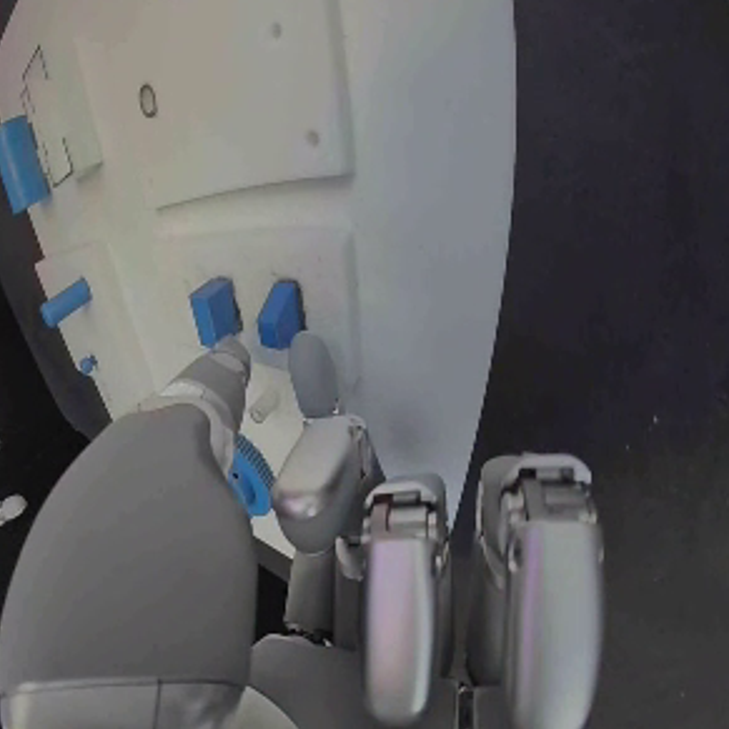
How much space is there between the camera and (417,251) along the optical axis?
0.119 meters

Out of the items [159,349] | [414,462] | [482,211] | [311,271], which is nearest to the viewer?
[482,211]

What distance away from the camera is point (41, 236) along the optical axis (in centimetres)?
21.5

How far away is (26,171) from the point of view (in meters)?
0.159

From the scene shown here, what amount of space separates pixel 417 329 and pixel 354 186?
0.154 ft

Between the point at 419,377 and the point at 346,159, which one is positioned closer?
the point at 346,159

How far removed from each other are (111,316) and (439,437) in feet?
0.736

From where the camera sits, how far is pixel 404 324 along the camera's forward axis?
0.132m

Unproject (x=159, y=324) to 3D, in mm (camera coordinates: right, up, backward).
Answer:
(-129, 25, -192)

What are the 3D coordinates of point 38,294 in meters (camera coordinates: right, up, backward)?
(-0.419, 0.100, -0.314)

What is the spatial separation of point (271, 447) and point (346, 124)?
0.147 metres

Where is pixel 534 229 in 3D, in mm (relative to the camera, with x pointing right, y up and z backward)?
(52, 34, -98)

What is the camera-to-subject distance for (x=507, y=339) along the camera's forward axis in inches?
4.60

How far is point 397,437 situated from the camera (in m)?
0.155

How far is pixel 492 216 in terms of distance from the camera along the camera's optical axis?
105 millimetres

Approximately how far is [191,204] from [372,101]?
9.4cm

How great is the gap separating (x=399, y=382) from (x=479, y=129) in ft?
0.268

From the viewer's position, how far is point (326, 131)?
0.105 m

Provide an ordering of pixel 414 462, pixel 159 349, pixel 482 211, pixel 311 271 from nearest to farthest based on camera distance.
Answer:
1. pixel 482 211
2. pixel 311 271
3. pixel 414 462
4. pixel 159 349

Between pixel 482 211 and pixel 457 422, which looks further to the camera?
pixel 457 422

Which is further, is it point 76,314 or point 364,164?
point 76,314

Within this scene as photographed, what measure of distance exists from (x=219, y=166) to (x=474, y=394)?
0.123m

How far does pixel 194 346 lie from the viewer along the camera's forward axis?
0.585ft
